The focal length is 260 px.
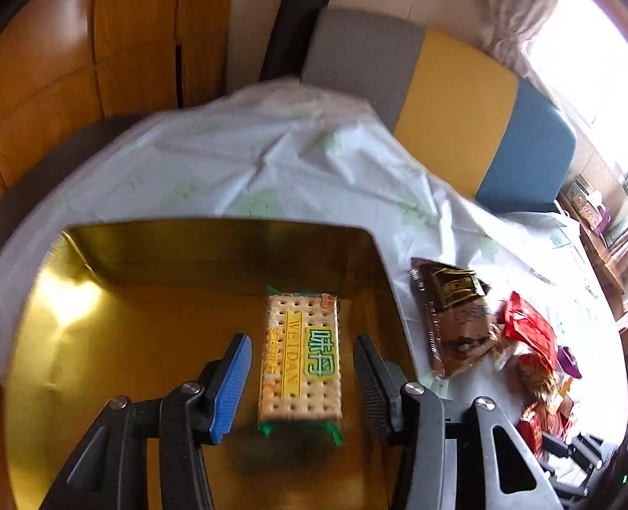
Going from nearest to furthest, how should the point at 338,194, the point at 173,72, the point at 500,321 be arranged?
1. the point at 500,321
2. the point at 338,194
3. the point at 173,72

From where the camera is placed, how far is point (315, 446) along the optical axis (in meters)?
0.133

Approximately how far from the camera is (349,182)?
0.316m

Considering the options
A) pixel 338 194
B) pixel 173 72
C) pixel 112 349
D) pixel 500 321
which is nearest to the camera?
pixel 112 349

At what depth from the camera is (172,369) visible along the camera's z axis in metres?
0.147

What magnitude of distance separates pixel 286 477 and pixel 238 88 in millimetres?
1464

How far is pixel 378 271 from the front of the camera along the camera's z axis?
180 millimetres

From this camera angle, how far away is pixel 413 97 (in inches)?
27.38

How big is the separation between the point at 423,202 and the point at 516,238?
0.221 meters

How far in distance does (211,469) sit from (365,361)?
0.127 metres

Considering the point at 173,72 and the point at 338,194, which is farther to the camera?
the point at 173,72

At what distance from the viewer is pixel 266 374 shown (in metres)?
0.136

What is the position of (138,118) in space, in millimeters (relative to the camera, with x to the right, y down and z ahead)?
(-391, -322, 417)

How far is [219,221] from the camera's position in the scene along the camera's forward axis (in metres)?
0.177

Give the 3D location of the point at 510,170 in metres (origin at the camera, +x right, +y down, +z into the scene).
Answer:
(0.732, -0.326, 0.700)

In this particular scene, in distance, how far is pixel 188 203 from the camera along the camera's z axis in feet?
0.834

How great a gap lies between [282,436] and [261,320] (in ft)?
0.286

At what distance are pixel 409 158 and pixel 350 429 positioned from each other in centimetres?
44.5

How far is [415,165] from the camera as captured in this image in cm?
42.1

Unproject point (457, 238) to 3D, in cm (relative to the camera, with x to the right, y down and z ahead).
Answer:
(18.8, -2.4, 29.6)

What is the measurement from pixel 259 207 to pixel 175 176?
0.130 m

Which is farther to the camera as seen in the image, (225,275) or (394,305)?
(225,275)

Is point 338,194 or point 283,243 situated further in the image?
point 338,194
